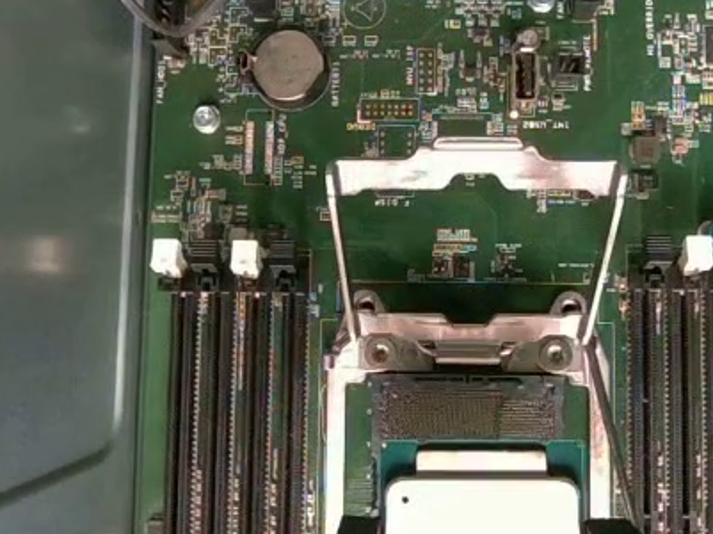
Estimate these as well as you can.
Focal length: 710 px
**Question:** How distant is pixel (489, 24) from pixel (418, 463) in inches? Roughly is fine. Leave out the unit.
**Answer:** 5

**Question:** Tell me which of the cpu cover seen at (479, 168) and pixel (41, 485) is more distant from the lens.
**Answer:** pixel (41, 485)

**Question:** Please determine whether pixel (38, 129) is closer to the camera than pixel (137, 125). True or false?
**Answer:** true

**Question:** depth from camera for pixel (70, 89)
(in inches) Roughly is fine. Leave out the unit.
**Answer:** 7

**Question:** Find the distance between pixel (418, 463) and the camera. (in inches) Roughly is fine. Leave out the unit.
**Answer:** 6

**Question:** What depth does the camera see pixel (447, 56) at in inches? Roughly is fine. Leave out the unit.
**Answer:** 8

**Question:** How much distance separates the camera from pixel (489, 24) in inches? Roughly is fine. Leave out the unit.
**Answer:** 8

